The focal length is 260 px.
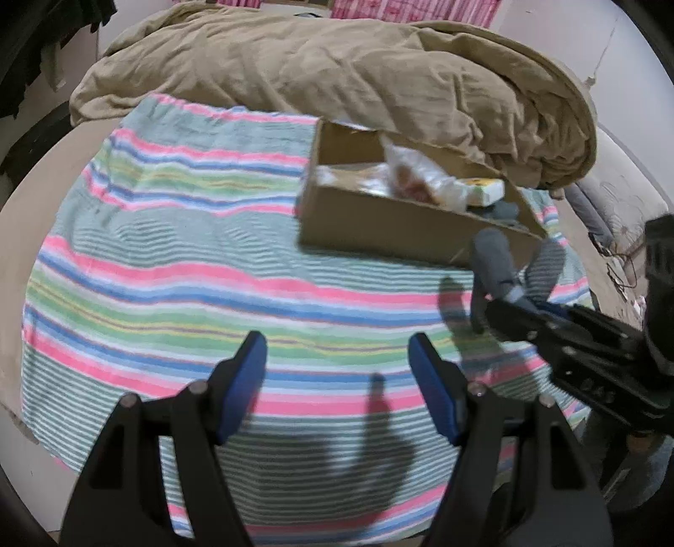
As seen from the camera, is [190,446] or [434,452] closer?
[190,446]

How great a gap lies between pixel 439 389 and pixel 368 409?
7.8 cm

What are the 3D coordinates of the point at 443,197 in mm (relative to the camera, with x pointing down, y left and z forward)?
(-59, -86, 186)

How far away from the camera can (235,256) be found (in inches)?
7.03

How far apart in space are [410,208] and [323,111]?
0.917 ft

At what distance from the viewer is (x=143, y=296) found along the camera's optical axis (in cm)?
15.6

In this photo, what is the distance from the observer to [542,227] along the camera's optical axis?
0.22 m

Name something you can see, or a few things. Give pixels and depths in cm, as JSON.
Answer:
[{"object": "grey socks", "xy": [497, 261], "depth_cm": 15.4}, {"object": "box", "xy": [400, 227], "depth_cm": 19.3}, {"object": "crumpled tan duvet", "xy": [337, 67], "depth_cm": 31.9}]

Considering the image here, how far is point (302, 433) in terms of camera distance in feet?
0.41

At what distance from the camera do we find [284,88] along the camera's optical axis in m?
0.33

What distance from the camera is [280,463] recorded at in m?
0.11

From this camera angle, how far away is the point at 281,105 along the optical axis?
33.5cm

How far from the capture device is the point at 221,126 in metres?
0.27

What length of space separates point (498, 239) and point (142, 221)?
11.58 inches

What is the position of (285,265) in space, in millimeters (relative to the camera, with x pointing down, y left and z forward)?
(-5, 36, 188)

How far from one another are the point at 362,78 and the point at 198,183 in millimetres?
298

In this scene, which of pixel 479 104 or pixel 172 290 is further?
pixel 479 104

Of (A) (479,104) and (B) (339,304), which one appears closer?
(B) (339,304)
